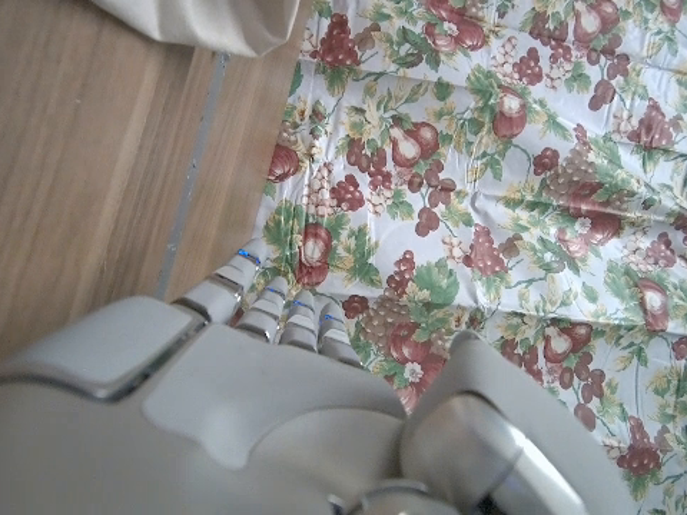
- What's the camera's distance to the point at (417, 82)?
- 54.5 cm
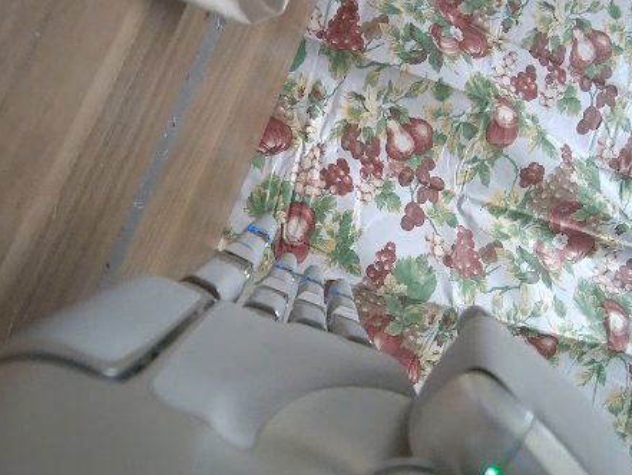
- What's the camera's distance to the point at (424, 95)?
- 54.1 cm
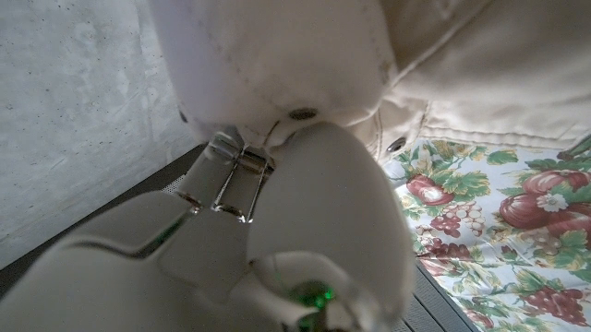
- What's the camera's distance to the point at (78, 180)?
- 62.2 cm
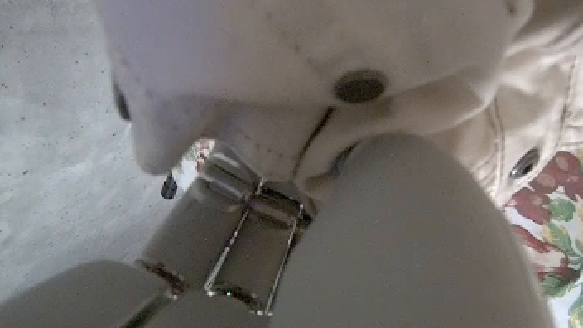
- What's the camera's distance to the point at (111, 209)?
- 84.4 cm
